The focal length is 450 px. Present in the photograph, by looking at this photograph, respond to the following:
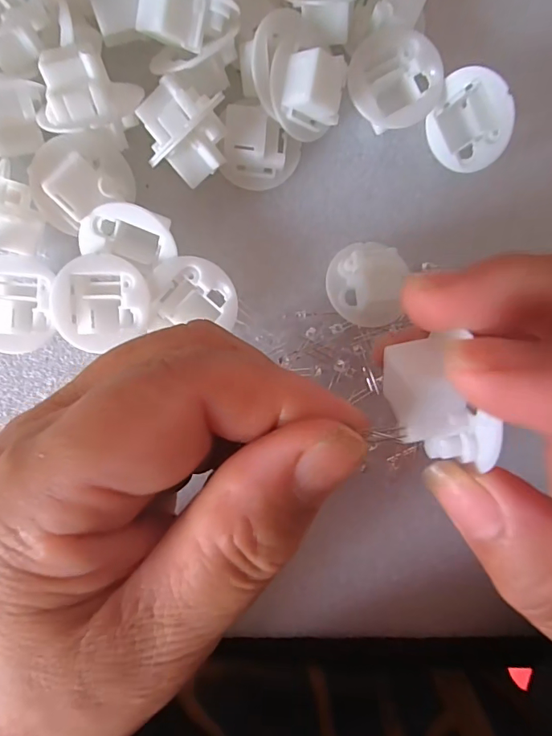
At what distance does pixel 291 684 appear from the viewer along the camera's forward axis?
0.618ft

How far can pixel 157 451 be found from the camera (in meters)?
0.08

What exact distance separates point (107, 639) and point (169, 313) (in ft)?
0.34

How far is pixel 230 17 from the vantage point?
146 millimetres

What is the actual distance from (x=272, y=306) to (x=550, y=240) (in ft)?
0.38

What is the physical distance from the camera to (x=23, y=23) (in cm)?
13.9

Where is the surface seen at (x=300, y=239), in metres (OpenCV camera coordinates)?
(0.010, -0.050, 0.177)

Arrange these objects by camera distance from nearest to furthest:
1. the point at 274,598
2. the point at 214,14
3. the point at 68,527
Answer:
the point at 68,527
the point at 214,14
the point at 274,598

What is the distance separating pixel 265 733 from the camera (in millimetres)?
181

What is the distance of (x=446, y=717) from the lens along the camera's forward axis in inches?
7.41

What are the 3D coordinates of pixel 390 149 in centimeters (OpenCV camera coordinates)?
(4.5, -8.5, 17.8)

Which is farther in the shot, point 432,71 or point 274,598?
point 274,598

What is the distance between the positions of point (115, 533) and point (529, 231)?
185 millimetres

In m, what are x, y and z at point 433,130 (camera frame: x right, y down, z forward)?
(0.060, -0.090, 0.173)

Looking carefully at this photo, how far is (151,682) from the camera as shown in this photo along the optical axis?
0.292 feet

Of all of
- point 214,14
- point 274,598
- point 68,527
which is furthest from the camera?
point 274,598

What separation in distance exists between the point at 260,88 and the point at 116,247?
0.240 ft

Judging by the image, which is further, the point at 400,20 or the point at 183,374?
the point at 400,20

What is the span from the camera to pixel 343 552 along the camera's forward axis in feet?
0.60

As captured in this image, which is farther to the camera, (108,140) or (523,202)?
(523,202)

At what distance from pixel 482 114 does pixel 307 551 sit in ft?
0.57

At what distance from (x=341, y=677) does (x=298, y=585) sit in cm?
4.9

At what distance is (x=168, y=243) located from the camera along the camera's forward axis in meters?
0.16
